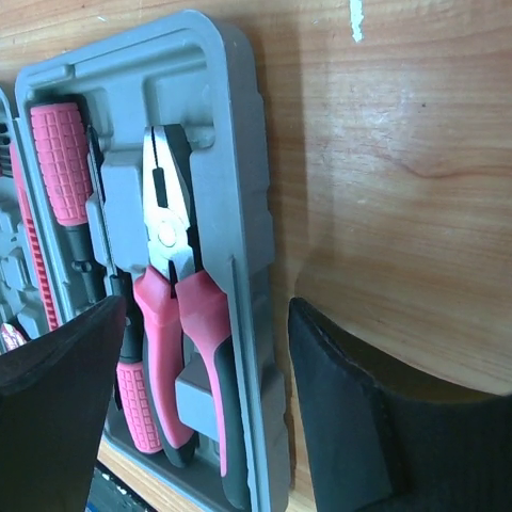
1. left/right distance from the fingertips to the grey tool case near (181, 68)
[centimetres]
Roughly 0.7 cm to the left for the grey tool case.
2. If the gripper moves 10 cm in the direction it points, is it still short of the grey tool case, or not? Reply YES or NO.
NO
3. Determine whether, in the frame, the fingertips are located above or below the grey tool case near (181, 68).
The fingertips appear below the grey tool case near (181, 68) in the frame.
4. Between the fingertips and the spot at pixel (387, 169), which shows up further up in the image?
The spot at pixel (387, 169) is further up in the image.
